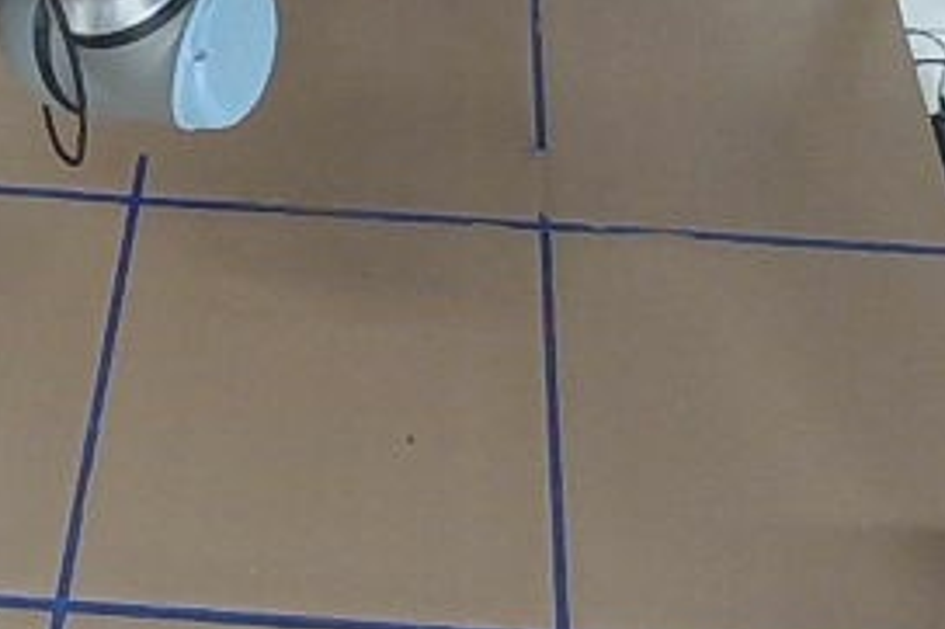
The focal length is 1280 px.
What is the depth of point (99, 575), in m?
1.037
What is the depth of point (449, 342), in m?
1.161
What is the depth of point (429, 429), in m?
1.111
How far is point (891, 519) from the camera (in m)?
1.063
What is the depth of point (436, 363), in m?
1.149
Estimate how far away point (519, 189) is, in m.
1.266
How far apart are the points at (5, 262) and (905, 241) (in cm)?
85.7
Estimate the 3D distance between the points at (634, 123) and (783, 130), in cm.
15.2
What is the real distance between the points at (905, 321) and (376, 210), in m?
0.497
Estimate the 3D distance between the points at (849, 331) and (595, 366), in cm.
24.0
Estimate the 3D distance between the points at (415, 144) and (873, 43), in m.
0.520
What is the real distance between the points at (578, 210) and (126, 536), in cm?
53.5
